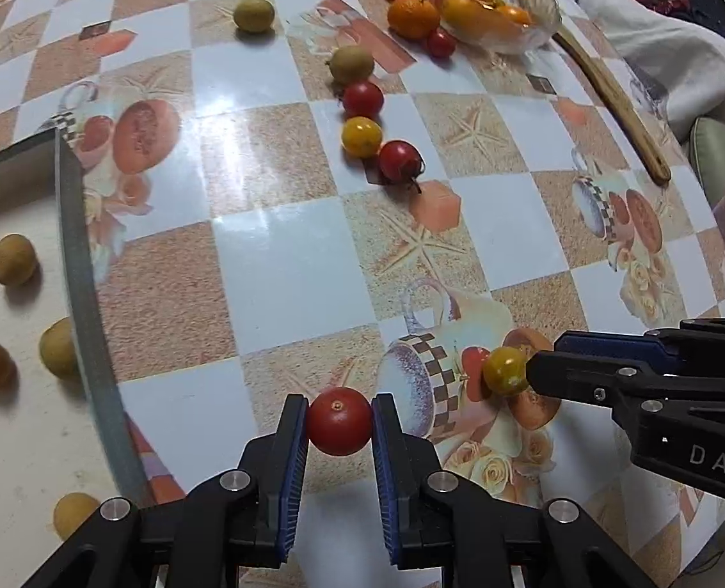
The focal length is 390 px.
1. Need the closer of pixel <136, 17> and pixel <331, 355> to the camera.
Pixel <331, 355>.
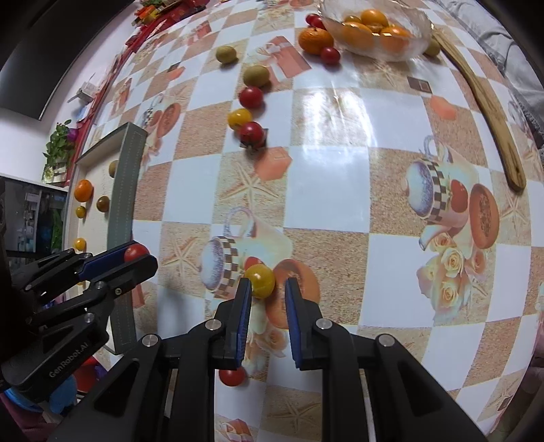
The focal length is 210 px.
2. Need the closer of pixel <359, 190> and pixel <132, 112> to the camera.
Pixel <359, 190>.
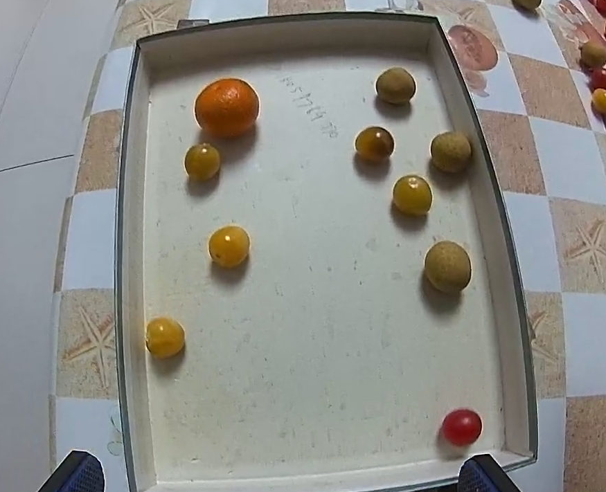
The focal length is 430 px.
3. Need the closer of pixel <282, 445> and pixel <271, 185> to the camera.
Pixel <282, 445>.
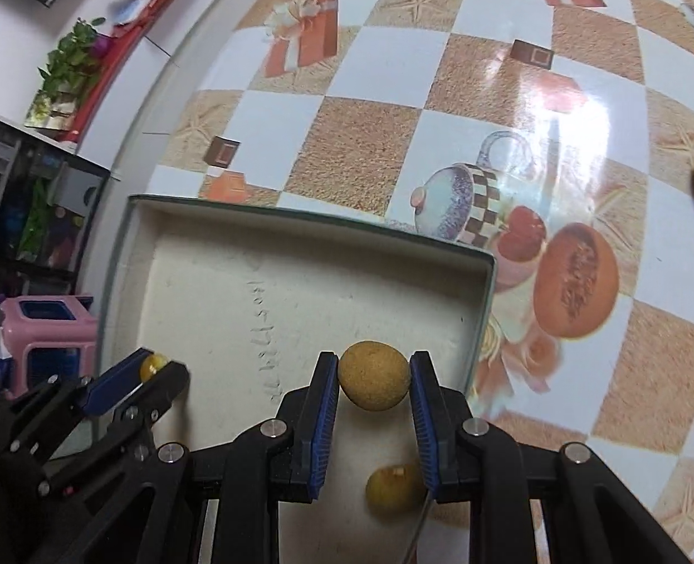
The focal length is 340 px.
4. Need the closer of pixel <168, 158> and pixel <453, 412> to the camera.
Pixel <453, 412>.
